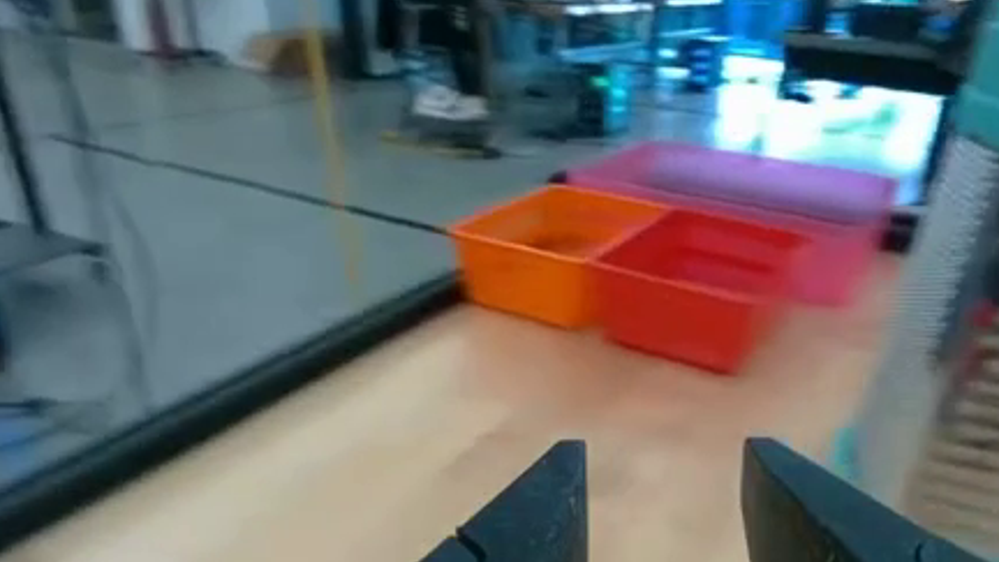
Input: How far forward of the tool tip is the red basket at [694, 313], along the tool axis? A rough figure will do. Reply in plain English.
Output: It's 0.33 metres.
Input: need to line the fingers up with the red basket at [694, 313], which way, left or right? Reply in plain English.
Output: It's right for the red basket at [694, 313].
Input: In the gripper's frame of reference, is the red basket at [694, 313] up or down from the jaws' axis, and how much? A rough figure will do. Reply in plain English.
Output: Move the gripper 0.09 metres down.
